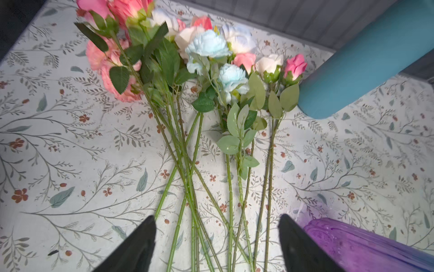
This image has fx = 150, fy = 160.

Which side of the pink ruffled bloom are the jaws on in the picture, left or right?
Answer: left
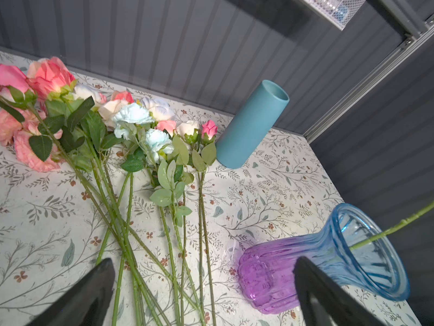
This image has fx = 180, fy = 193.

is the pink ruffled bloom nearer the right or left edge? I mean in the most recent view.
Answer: left
